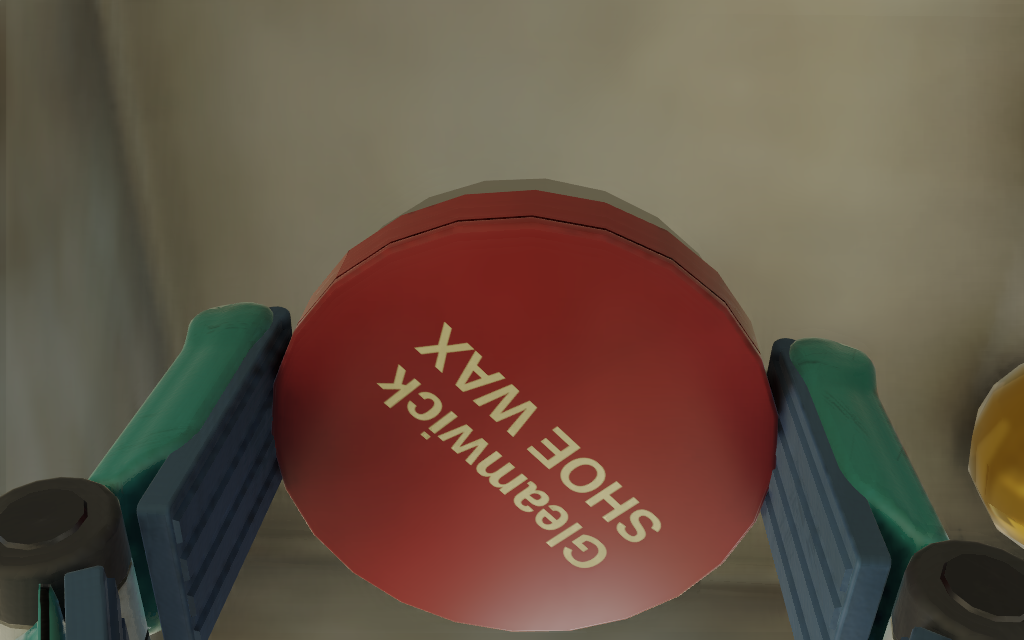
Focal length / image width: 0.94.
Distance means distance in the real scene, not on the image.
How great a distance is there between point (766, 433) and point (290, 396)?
64 mm

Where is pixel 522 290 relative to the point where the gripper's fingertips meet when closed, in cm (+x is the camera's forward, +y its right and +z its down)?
(-1.5, 0.0, -1.9)

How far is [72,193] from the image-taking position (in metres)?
0.22

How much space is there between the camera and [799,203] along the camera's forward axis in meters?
0.24

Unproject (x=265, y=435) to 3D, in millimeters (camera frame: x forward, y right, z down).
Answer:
(133, -34, 16)

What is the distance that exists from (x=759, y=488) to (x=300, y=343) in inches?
2.57

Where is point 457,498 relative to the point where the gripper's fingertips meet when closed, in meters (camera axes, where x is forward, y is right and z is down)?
(0.002, -0.009, 0.010)

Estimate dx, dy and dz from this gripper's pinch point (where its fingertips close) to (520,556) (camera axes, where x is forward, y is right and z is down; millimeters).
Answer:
(7, 0, 20)

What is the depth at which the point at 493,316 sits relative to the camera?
12.2 cm

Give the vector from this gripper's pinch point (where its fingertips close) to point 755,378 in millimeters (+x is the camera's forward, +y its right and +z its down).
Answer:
(-11, 30, -8)

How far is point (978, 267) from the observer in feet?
0.80

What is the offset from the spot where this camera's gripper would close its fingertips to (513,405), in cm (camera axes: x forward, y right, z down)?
(-0.7, -0.1, -0.4)

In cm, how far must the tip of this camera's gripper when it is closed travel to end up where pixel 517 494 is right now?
0.9

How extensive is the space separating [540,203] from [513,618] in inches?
2.63

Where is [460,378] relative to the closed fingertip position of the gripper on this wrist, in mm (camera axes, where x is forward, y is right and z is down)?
(-9, -8, -8)

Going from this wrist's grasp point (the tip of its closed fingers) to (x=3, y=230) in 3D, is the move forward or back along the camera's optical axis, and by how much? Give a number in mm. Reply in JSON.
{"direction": "forward", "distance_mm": 56}

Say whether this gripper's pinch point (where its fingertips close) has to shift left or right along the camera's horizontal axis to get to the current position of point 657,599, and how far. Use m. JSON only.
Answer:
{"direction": "right", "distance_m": 0.020}

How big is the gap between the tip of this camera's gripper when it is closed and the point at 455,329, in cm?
2.0

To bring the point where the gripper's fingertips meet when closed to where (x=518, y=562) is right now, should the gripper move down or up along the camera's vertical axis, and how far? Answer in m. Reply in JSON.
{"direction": "down", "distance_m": 0.021}

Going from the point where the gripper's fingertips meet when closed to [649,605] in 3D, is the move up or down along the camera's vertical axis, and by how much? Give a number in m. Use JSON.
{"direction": "down", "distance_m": 0.028}
